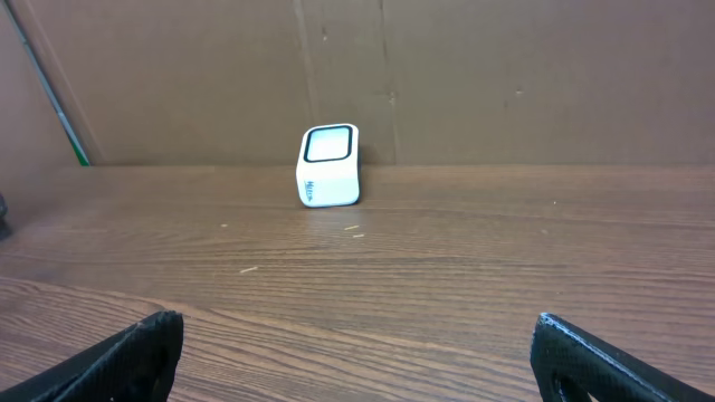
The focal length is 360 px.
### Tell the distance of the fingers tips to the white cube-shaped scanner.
16.9 in

